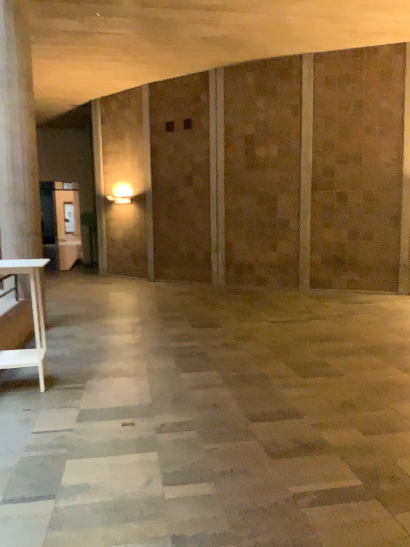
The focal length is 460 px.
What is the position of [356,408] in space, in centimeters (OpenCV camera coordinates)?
(124, 114, 371)

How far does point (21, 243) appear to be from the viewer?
14.2 ft

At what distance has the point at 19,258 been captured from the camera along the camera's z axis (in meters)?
4.33

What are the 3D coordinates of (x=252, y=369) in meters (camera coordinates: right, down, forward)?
(0.49, 1.04, 4.66)

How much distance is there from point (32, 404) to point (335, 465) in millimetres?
2485

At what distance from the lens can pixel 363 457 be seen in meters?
2.95

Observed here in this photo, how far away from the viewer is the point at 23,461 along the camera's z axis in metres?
2.96

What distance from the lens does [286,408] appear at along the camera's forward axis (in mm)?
3729

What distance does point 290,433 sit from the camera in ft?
10.8

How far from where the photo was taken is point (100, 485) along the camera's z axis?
2.69 meters

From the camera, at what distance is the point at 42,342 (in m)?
4.41

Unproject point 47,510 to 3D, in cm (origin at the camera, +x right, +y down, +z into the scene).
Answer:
(-85, 131, 246)

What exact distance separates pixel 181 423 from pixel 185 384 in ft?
2.57

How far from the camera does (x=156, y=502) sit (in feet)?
8.28

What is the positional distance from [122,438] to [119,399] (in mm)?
683

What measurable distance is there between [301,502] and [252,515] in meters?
0.30
